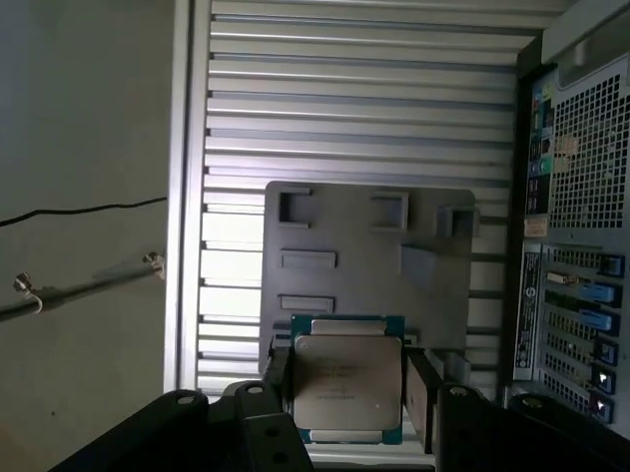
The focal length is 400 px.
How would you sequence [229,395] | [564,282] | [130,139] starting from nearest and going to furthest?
[229,395]
[564,282]
[130,139]

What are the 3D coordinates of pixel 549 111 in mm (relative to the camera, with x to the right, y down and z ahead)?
(216, -115, 361)

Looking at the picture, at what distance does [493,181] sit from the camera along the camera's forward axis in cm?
41.5

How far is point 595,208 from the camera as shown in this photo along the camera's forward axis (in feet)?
0.979

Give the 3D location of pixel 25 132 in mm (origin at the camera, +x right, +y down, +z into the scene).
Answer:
(-930, -333, 1260)

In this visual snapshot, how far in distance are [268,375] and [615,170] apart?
288mm

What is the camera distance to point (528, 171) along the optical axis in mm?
392

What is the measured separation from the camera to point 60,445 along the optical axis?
1.297m

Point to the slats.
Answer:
(345, 97)

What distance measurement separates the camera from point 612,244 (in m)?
0.276

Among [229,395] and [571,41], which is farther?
[571,41]

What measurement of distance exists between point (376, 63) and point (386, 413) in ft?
1.184

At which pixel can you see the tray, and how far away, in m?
(355, 247), 0.411 m

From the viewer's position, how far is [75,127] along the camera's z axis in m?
1.259

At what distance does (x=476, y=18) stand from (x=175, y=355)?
1.567 feet

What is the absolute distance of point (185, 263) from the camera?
422mm

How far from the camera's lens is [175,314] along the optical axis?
1.376ft

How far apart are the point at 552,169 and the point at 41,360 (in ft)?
4.990

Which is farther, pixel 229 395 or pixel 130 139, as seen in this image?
pixel 130 139
